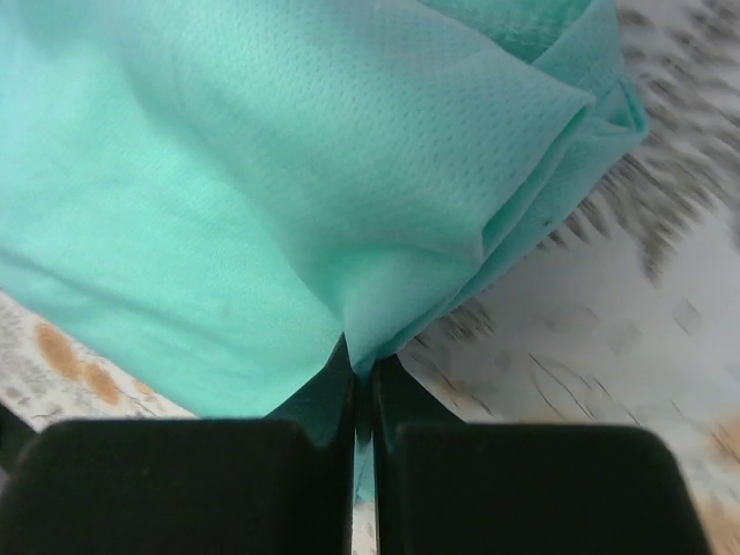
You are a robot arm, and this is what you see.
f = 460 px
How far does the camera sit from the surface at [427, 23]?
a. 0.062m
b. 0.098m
b.
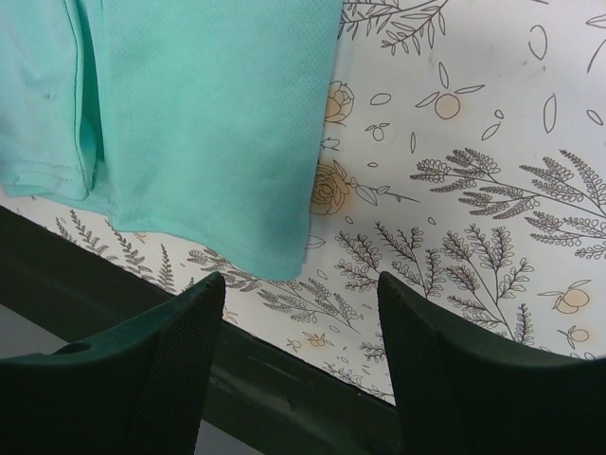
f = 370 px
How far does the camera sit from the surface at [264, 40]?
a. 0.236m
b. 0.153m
b.
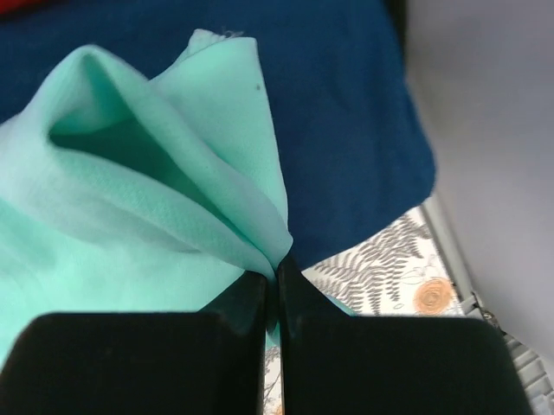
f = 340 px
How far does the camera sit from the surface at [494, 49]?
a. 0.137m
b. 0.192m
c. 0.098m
b.
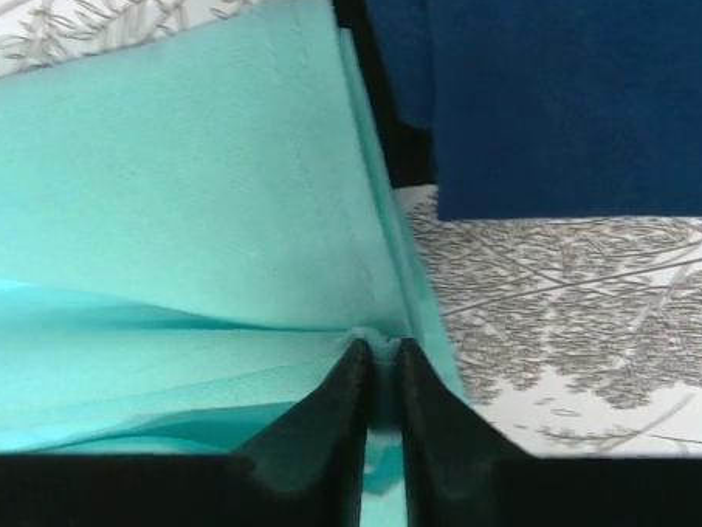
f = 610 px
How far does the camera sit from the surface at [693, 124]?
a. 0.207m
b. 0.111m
b.
